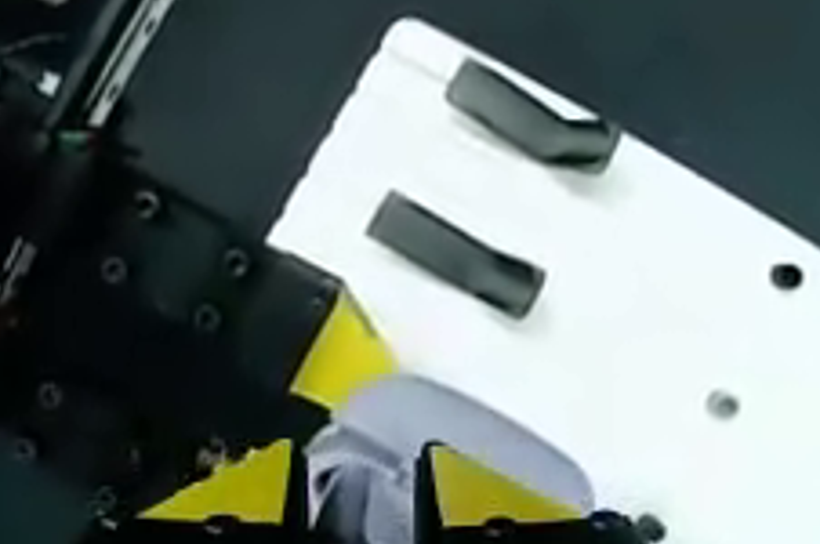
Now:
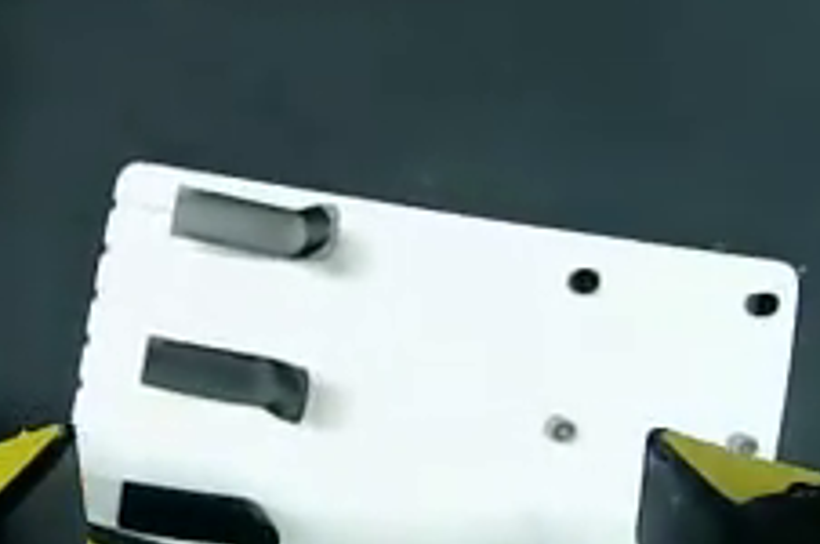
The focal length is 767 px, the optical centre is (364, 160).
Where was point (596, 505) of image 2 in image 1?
[725, 489]
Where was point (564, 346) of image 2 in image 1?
[747, 330]
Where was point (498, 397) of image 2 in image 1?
[681, 356]
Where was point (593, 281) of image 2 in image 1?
[794, 278]
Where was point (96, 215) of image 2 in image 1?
[353, 56]
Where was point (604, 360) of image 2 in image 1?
[774, 355]
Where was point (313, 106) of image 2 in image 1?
[596, 28]
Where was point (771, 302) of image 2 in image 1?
out of view
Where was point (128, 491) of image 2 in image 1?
hidden
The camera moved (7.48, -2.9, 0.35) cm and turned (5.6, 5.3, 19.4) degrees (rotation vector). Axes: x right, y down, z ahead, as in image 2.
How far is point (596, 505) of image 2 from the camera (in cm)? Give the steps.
In image 1: (725, 489)
Lens distortion: too large to triangulate
Depth by eye ≈ 27.7 cm
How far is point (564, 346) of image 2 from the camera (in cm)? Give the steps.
In image 1: (747, 330)
Lens distortion: too large to triangulate
Depth by eye ≈ 29.4 cm
